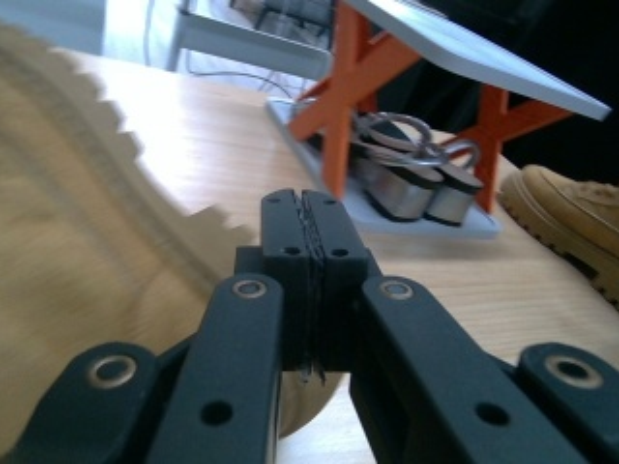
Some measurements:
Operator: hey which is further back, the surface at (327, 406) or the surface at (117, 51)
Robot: the surface at (117, 51)
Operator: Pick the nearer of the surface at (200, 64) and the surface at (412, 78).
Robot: the surface at (412, 78)
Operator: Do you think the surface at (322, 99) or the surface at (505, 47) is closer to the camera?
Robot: the surface at (322, 99)
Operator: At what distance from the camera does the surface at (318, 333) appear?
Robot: 9 cm
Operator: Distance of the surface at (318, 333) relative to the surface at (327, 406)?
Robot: 18 cm
